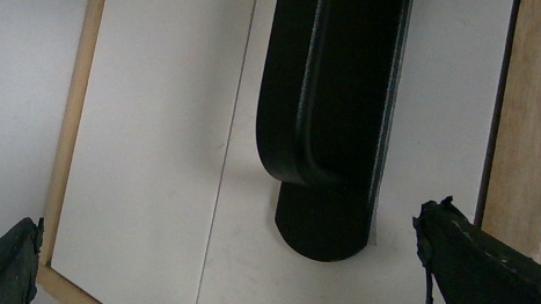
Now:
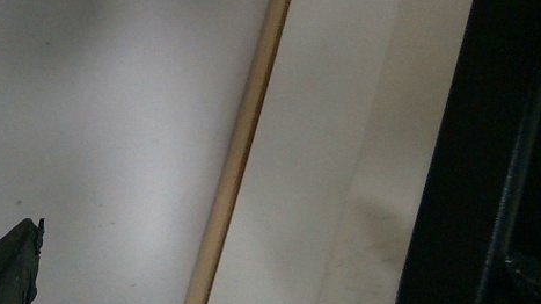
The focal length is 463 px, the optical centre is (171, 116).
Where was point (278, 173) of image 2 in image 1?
[105, 76]
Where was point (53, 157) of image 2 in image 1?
out of view
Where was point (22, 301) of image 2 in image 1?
on the gripper
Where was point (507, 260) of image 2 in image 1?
on the gripper
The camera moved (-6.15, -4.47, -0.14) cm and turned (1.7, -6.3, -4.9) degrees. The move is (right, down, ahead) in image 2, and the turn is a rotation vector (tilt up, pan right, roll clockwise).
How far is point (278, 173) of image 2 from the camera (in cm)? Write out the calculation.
Match in image 1: (105, 76)
Lens distortion: small
Without the rotation = (105, 76) rotated by (-1.7, 6.3, 4.9) degrees = (159, 87)
Disparity in x = 159 - 278 = -119 px
Pixels from centre = 159 - 171 = -12 px
Depth = (focal length · move right - pixels from centre · move ahead) / disparity = (463 · (-6.15) - (-12) · (-0.14)) / (-119) = (-2847.45 - 1.68) / (-119) = -2849.13 / (-119) = 23.9 cm
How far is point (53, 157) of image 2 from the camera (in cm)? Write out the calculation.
Match in image 1: out of view, so can't triangulate
Depth by eye ≈ 21.0 cm
